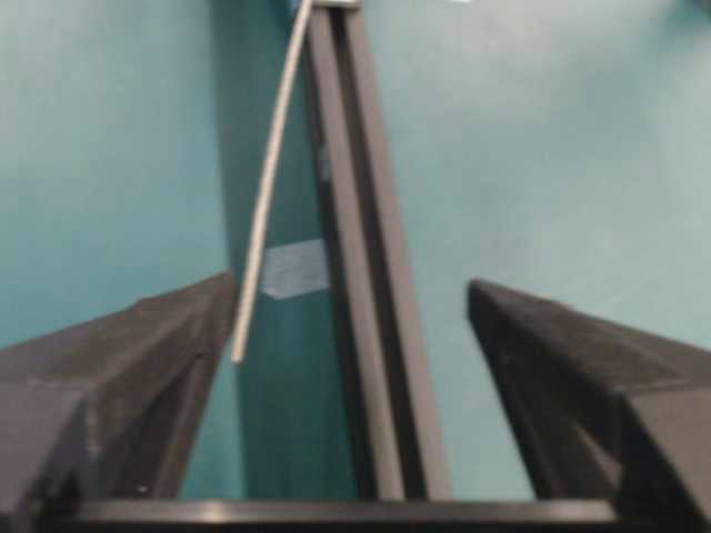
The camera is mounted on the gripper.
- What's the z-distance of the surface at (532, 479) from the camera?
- About 12.8 cm.
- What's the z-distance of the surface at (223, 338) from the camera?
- About 16.5 cm.
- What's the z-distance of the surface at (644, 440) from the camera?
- About 8.7 cm.
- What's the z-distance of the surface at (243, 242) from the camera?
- About 23.0 cm.
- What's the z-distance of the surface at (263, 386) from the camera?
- About 21.0 cm.
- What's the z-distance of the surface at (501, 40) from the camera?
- About 29.8 cm.
